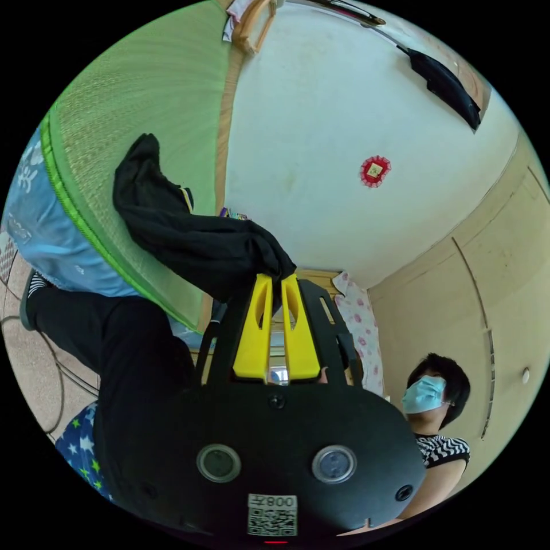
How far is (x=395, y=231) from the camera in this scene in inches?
66.21

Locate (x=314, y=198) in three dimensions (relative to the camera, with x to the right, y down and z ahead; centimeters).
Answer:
(33.5, -73.2, 135.3)

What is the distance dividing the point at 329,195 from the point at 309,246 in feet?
2.532

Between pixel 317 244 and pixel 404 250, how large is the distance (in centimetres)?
148.4

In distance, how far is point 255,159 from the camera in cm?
100.8

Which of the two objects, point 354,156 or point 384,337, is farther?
point 384,337

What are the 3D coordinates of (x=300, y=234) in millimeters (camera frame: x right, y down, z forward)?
(259, -505, 1791)

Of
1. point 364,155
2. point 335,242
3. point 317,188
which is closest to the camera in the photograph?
point 364,155

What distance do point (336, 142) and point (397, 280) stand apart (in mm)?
2721

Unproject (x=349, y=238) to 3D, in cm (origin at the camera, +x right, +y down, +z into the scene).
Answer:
(89.0, -49.2, 185.7)

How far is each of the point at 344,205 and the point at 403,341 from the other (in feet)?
8.404

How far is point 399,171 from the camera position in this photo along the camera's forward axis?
3.233ft

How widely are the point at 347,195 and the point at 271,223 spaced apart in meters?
0.808

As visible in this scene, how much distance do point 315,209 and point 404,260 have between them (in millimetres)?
2077

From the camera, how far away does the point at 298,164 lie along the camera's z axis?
3.457 feet

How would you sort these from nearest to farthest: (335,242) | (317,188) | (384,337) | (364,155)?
(364,155), (317,188), (335,242), (384,337)

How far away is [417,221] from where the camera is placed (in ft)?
4.823

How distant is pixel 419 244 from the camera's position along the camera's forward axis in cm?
187.8

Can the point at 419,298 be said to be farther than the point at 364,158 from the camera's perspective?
Yes

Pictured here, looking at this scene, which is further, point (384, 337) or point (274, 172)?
point (384, 337)

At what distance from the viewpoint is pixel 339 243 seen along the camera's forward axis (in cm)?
193.7

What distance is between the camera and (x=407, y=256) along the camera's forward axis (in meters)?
2.185

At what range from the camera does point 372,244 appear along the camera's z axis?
76.99 inches
